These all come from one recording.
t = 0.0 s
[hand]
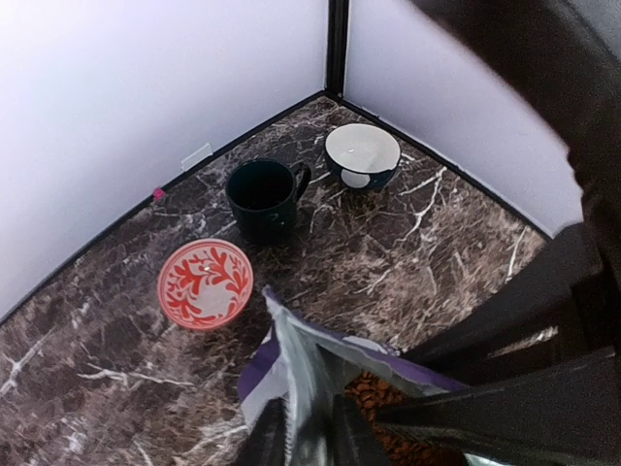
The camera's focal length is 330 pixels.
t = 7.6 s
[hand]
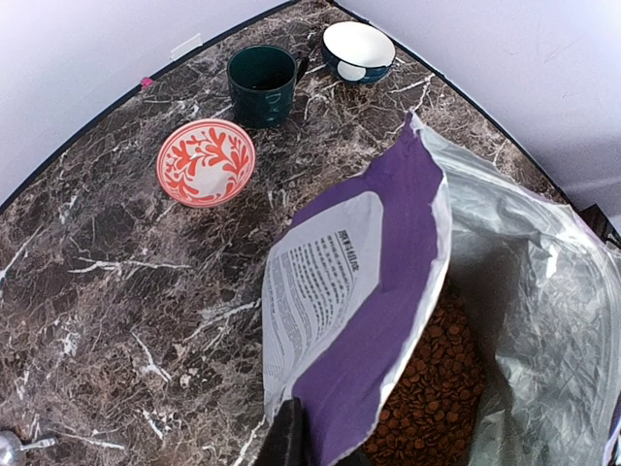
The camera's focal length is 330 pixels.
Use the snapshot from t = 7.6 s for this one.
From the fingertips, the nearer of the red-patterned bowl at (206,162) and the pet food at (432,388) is the pet food.
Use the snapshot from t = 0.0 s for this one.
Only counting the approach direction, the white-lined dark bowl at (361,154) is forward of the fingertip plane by forty-two centimetres.
